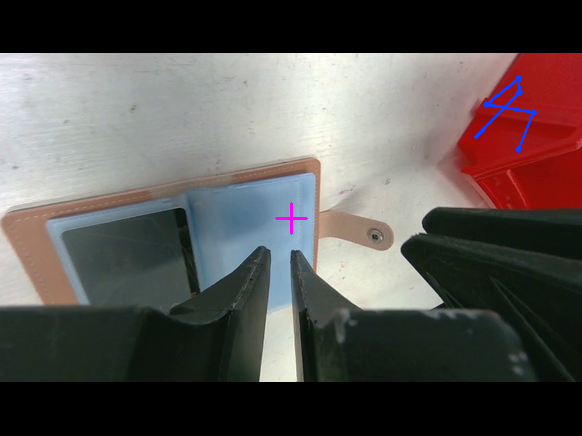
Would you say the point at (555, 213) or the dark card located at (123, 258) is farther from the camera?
the dark card located at (123, 258)
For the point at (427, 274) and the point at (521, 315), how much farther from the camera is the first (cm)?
2.3 cm
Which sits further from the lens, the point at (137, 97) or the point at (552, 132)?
the point at (552, 132)
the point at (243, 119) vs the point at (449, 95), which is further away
the point at (449, 95)
